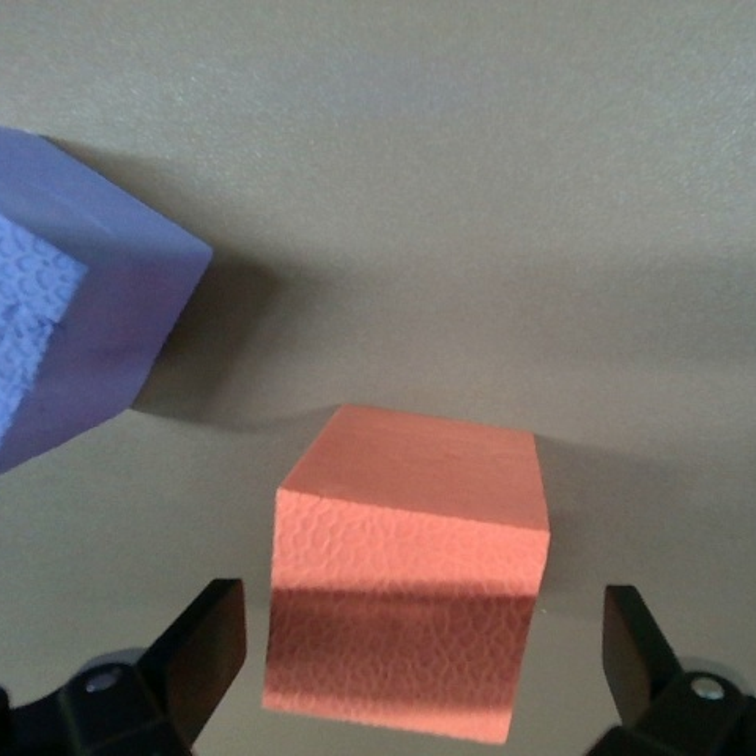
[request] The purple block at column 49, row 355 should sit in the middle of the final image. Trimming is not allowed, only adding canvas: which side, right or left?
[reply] left
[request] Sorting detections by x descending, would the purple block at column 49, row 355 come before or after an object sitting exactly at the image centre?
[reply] after
